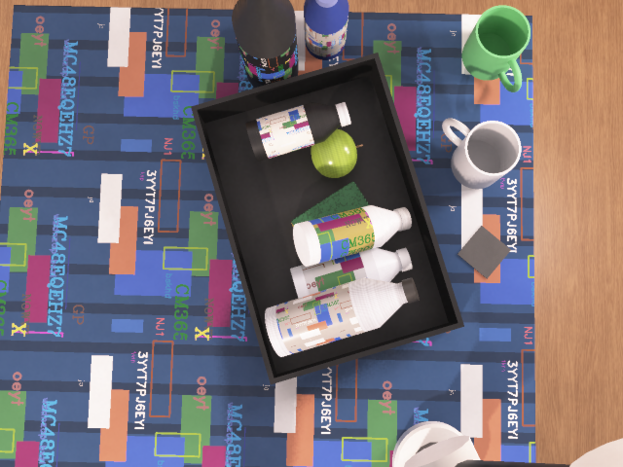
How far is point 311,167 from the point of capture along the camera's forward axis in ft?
3.56

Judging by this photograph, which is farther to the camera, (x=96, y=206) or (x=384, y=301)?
(x=96, y=206)

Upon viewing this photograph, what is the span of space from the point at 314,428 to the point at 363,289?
9.29 inches

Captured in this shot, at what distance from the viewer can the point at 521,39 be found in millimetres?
1046

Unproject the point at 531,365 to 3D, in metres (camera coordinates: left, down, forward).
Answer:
(-0.303, 0.181, 1.058)

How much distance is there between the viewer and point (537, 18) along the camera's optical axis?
192.6 centimetres

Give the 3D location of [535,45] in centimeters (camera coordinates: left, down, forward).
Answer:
(-55.9, -46.9, 191.8)

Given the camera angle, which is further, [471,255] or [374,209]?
[471,255]

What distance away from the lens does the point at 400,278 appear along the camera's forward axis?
106.9cm

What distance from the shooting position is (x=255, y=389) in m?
1.06

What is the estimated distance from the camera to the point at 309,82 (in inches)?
41.25

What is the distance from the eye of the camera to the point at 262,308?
3.495 feet

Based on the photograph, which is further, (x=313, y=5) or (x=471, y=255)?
(x=471, y=255)

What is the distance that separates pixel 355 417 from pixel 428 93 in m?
0.47

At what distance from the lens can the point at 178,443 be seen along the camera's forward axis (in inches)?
41.29

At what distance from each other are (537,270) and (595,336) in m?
0.20

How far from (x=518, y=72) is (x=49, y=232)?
2.227ft
